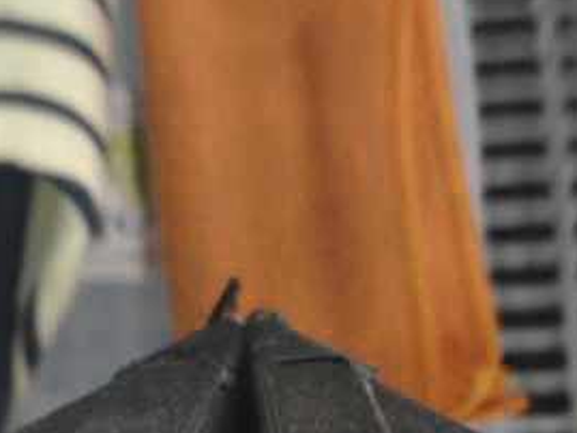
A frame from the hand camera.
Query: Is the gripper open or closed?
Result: It looks closed, or very nearly so.
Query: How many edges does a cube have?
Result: Twelve edges
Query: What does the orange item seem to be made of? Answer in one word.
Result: Fabric
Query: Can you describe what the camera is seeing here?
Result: An orange cloth hangs down the middle of the view, with the dark tips of a gripper below it. On the left is a cream-coloured fabric with dark stripes, and on the right is a pale surface with rows of dark slots. The picture is rather blurry.
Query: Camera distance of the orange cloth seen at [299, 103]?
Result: 14.2 inches from the camera.
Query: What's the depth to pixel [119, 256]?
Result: The depth is 15.4 inches.
